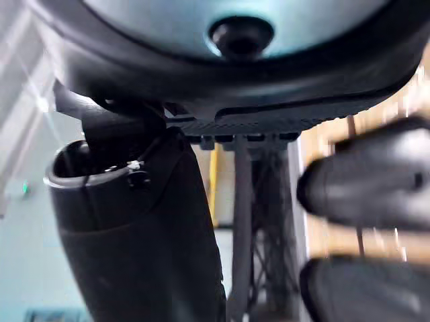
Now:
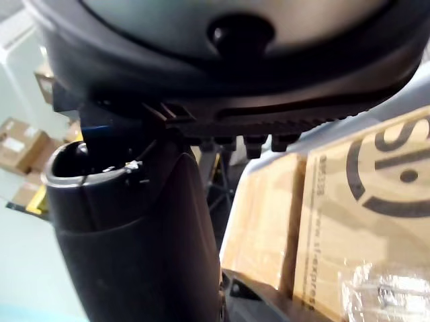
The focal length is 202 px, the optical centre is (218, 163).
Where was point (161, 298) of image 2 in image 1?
on the gripper
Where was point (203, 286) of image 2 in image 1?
on the gripper
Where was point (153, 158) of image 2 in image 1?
on the gripper
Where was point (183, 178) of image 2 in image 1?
on the gripper
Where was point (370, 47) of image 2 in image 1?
on the gripper
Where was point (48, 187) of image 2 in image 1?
on the gripper
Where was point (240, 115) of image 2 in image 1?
on the gripper
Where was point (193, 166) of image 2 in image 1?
on the gripper
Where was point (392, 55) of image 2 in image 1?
on the gripper
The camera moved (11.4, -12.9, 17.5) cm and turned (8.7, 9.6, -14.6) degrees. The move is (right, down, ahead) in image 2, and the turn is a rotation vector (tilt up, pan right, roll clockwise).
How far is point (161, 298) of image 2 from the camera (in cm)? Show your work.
Match in image 1: it moves with the camera, so can't triangulate
Depth by eye ≈ 6.2 cm
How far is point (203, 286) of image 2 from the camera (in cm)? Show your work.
Match in image 1: it moves with the camera, so can't triangulate
Depth by eye ≈ 7.6 cm
